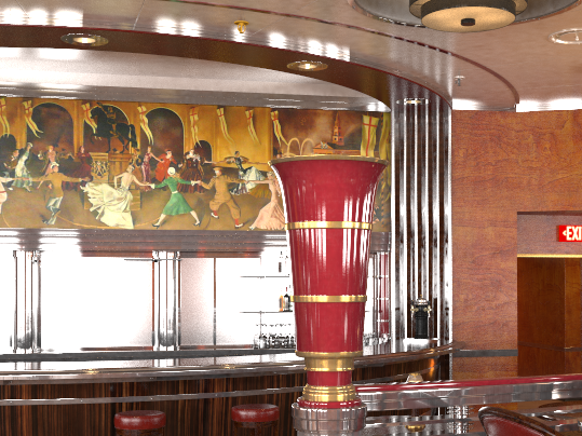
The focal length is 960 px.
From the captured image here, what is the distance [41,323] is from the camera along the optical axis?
396 inches

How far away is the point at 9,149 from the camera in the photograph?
994 cm

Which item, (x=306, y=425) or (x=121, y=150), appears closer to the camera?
(x=306, y=425)

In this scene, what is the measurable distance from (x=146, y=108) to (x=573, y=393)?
285 inches

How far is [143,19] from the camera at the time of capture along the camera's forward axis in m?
7.29

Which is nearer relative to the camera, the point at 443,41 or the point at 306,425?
the point at 306,425

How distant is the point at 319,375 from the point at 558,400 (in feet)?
36.2

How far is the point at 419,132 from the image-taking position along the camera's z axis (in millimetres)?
10443

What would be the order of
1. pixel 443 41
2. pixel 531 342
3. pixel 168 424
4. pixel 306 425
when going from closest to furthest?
pixel 306 425, pixel 168 424, pixel 443 41, pixel 531 342

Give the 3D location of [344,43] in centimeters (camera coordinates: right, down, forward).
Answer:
(44, -142, 789)

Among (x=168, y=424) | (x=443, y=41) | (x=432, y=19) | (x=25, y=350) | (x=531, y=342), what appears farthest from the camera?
(x=531, y=342)

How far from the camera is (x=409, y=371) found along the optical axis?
28.8 feet

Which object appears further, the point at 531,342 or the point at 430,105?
the point at 531,342

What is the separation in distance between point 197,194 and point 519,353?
6.79 metres

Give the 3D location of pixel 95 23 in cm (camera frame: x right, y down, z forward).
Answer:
(-144, -144, 734)

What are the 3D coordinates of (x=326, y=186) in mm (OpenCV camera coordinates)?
(109, -96, 2922)

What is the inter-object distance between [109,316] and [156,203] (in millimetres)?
1289

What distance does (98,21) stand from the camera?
7345mm

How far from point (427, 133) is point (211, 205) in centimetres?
246

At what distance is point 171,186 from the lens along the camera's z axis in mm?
10169

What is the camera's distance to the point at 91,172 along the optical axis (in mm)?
10051

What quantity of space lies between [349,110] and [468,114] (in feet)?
4.27

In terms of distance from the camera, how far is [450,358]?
1020cm
